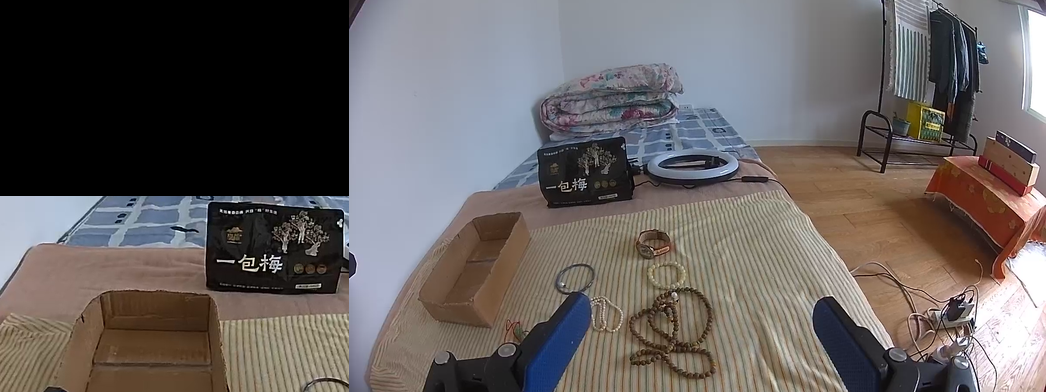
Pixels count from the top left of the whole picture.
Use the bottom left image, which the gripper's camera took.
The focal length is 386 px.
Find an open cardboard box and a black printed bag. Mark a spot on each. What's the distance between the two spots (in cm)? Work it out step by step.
Open cardboard box: at (150, 385), depth ~ 45.1 cm
Black printed bag: at (275, 255), depth ~ 65.1 cm
Offset across the image ~ 24.7 cm
Depth offset = 65.1 - 45.1 = 20.0 cm
Total distance = sqrt(offset across the image**2 + depth offset**2) = sqrt(24.7**2 + 20.0**2) = 31.8 cm
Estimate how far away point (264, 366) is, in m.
0.50
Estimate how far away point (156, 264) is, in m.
0.75
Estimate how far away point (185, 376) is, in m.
0.47
